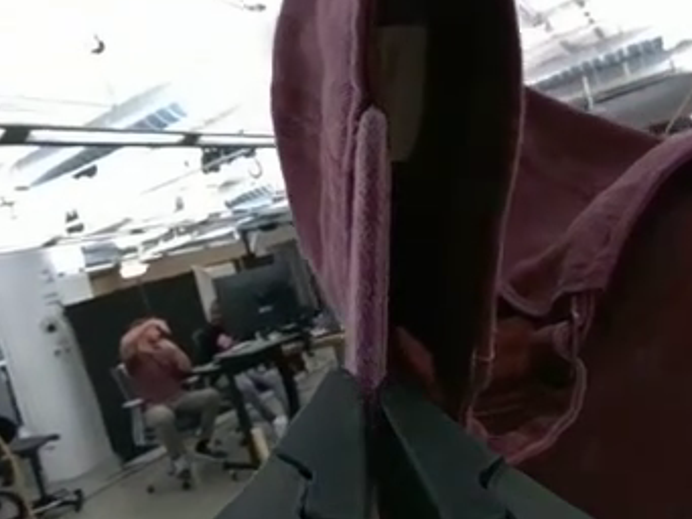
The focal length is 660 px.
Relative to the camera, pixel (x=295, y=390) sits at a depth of 445.4 cm.
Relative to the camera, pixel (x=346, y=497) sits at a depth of 6.5 cm.
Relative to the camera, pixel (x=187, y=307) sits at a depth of 495.9 cm.
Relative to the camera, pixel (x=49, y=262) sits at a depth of 510.5 cm.
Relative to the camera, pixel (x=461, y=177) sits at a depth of 12.4 cm.
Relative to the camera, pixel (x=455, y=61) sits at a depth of 12.3 cm.
